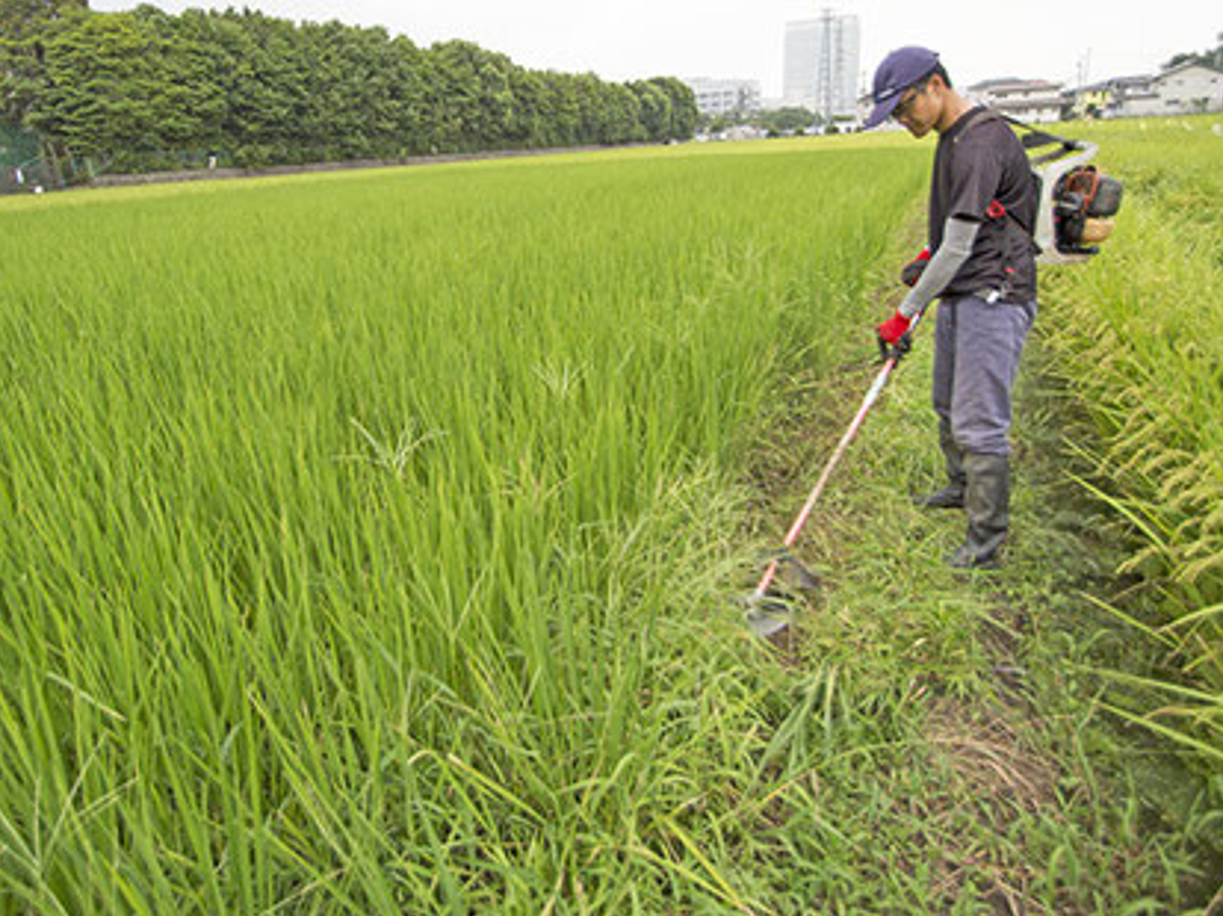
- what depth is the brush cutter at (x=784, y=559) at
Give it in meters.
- 2.685 meters.
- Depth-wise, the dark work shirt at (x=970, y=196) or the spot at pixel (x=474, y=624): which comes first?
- The spot at pixel (x=474, y=624).
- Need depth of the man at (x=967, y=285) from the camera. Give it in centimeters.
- 290.8 centimeters.
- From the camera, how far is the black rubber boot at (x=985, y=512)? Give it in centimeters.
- 288.8 centimeters.
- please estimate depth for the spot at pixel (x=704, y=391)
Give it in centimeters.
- 299.6 centimeters.
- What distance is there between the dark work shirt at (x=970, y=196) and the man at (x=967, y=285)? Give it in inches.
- 12.4 inches.
